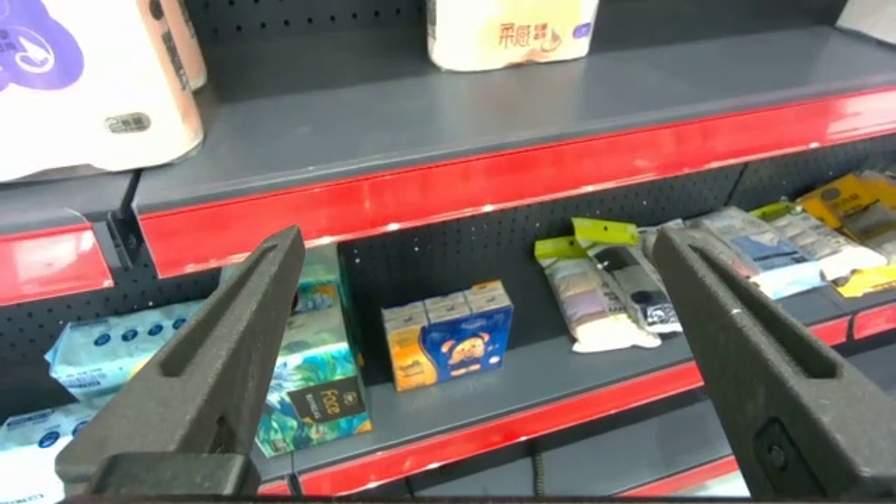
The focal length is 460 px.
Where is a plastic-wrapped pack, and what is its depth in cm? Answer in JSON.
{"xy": [605, 329], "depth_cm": 68.1}
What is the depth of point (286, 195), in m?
0.290
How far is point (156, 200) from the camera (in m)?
0.279
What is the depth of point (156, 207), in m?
0.278
